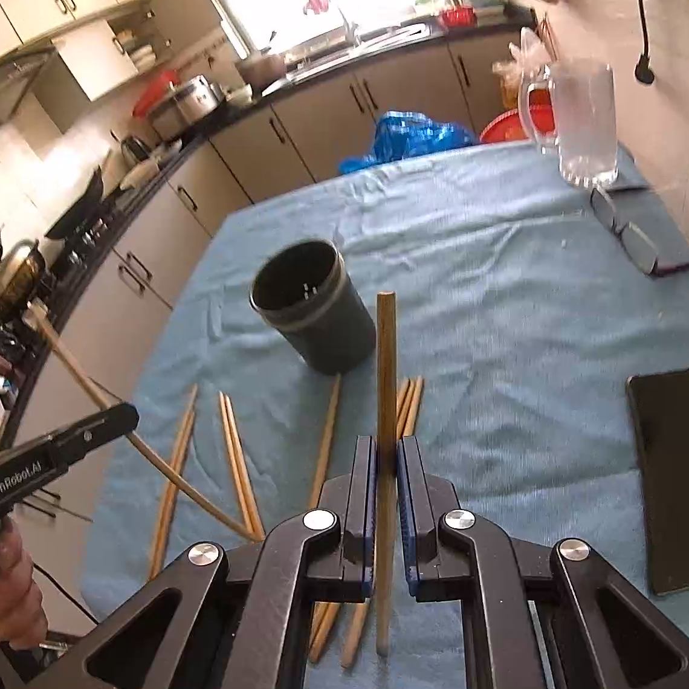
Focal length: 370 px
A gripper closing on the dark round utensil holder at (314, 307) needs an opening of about 7.3 centimetres.
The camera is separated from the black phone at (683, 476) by 17.8 centimetres.
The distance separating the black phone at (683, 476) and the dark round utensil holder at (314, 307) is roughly 29.5 centimetres.
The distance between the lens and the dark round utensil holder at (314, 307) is 27.1 centimetres.
